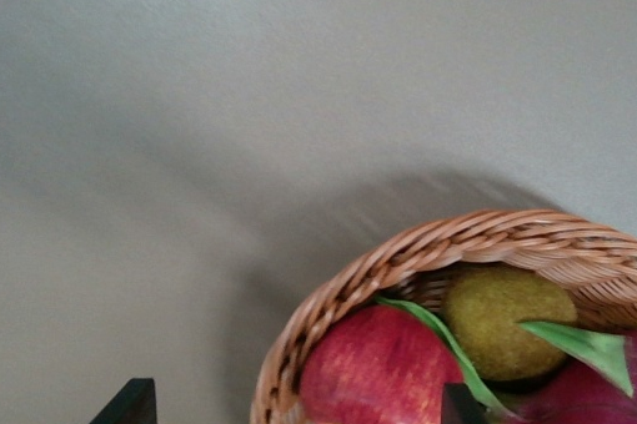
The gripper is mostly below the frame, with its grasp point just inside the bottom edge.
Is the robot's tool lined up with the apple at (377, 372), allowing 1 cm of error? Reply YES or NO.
NO
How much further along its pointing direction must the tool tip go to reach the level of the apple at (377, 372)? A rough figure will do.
Roughly 4 cm
